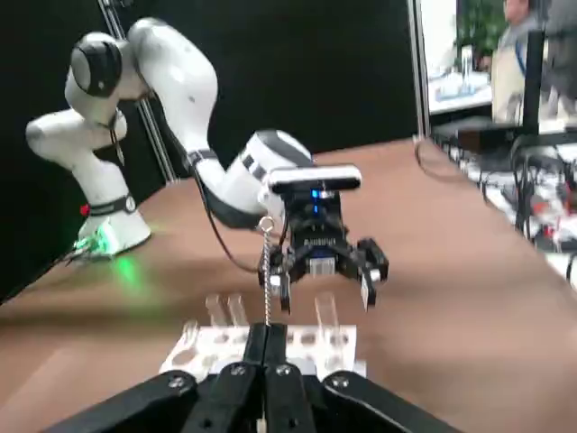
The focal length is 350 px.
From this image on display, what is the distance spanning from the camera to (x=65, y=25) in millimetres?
1145

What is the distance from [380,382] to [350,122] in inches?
47.13

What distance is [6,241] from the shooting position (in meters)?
0.885

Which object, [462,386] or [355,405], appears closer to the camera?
[355,405]

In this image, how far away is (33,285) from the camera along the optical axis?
918 millimetres

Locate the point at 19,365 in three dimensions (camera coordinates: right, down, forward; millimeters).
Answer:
(-481, 263, 617)

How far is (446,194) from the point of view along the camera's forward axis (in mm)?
896

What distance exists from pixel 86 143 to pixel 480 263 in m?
0.942

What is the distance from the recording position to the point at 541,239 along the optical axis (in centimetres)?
63.8

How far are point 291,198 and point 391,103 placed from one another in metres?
1.128

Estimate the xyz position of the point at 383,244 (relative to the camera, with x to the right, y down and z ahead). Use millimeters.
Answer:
(199, 55, 741)

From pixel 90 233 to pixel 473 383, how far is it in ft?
3.228

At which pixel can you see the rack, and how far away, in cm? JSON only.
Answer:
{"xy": [270, 346], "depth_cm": 12.8}

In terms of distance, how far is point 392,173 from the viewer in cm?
112.3

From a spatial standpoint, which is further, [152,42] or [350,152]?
[350,152]

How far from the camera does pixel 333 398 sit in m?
0.099

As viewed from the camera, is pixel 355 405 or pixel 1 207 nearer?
pixel 355 405

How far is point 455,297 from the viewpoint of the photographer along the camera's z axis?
0.544m
